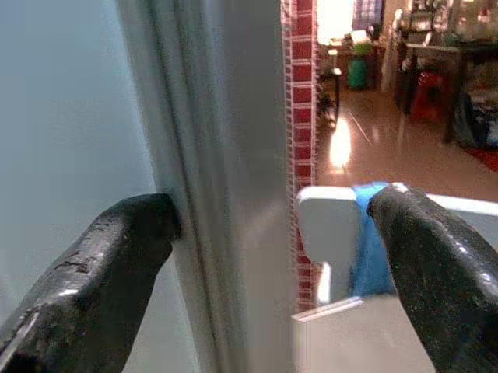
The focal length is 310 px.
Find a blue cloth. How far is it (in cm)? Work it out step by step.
Location: (370, 275)
Opposite edges: (365, 185), (373, 294)
Apparent size = √((373 − 365)² + (294 − 185)²) = 109 px
Actual size ≈ 20.6 cm
Distance from the camera = focal length × actual size / apparent size = 310 × 20.6 / 109 = 58.6 cm
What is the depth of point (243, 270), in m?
0.10
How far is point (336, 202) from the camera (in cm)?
55.6
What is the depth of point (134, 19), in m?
0.07
